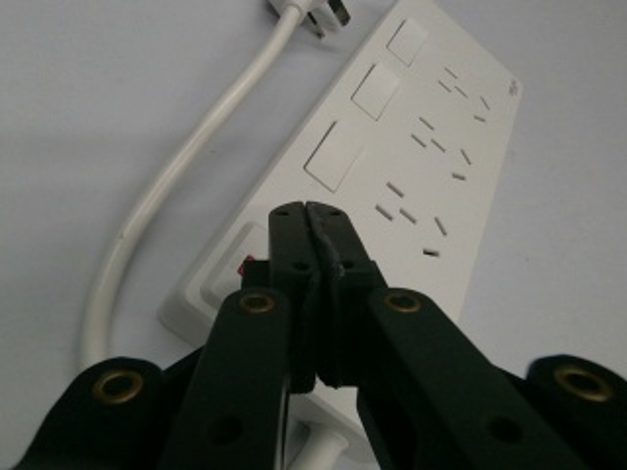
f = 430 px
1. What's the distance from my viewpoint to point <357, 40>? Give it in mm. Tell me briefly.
Its depth is about 230 mm.
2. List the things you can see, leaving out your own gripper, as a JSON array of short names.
["power strip", "white cable", "plug", "pale tabletop"]
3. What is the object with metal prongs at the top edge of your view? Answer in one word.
Plug
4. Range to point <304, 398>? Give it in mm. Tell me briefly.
That's 122 mm.
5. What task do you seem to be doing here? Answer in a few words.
Pressing a power strip switch
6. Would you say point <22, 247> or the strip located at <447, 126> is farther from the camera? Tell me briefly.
The strip located at <447, 126>, it's more distant.
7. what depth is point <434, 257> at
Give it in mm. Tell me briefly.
I'd say 162 mm.
